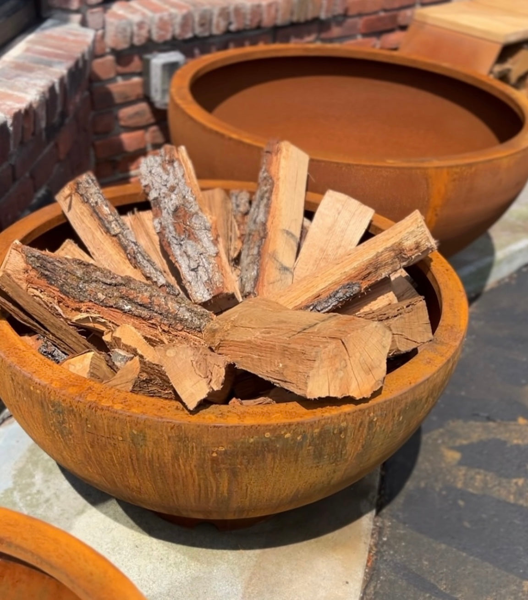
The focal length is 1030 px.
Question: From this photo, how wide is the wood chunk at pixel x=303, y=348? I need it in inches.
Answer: For the wood chunk at pixel x=303, y=348, the width is 4.7 in.

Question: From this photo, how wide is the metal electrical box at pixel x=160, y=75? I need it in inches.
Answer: For the metal electrical box at pixel x=160, y=75, the width is 3.1 in.

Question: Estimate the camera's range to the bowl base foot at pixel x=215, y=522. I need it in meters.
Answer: The z-distance from the camera to the bowl base foot at pixel x=215, y=522 is 1.830 m.

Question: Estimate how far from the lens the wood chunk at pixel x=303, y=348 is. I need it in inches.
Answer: Looking through the camera, the wood chunk at pixel x=303, y=348 is about 60.4 in away.

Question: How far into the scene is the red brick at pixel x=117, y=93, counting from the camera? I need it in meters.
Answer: The red brick at pixel x=117, y=93 sits 2.785 m from the camera.

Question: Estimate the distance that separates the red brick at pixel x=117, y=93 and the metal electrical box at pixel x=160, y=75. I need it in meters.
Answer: Straight-line distance, the red brick at pixel x=117, y=93 to the metal electrical box at pixel x=160, y=75: 0.132 m.

